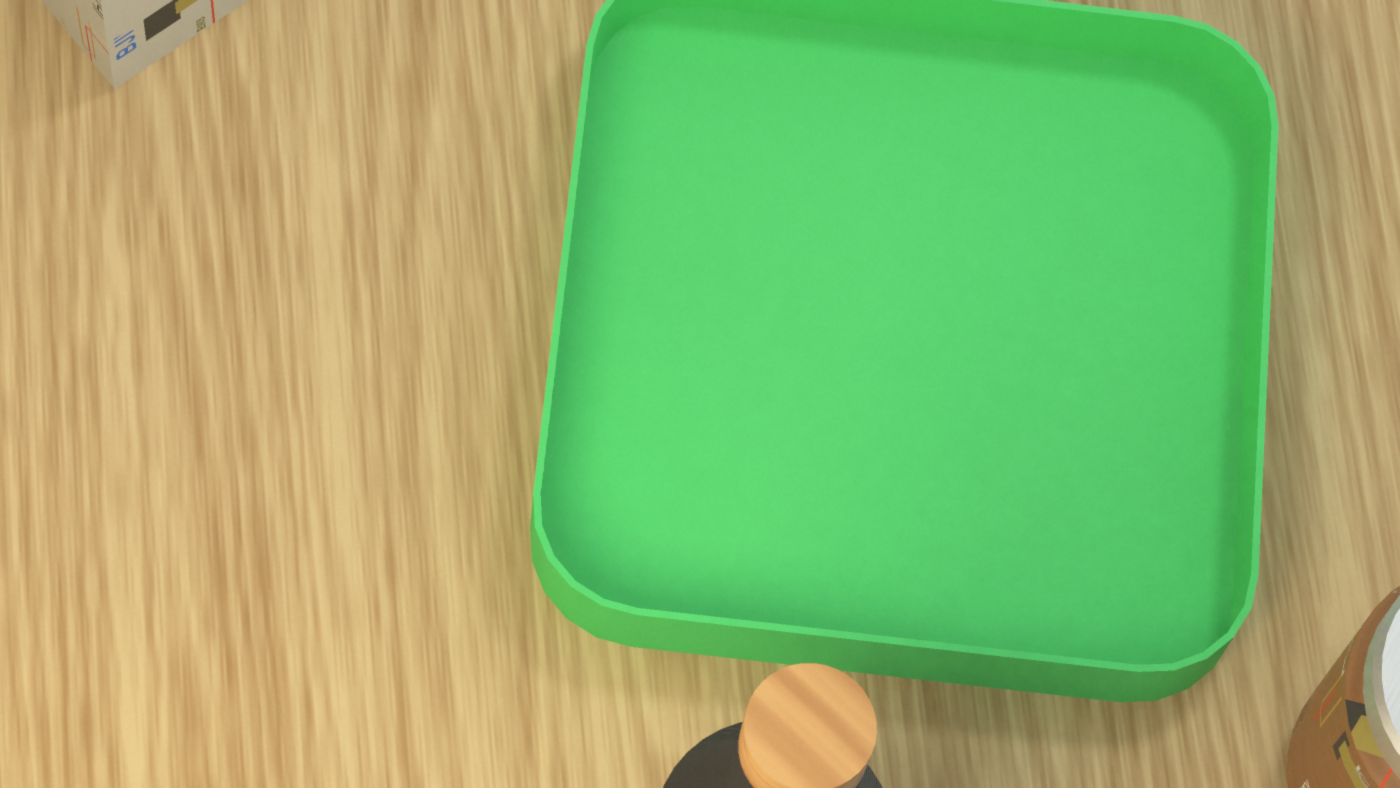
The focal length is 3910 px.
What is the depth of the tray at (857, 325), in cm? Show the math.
Physical size ≈ 21.0 cm
Opposite edges: (557, 291), (1266, 372)
Size in pixels = √((1266 − 557)² + (372 − 291)²) = 714 px
Distance = focal length × physical size / size in pixels = 3910 × 21.0 / 714 = 115.0 cm
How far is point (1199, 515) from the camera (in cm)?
115.2
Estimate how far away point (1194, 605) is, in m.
1.141
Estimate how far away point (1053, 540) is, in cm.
114.6
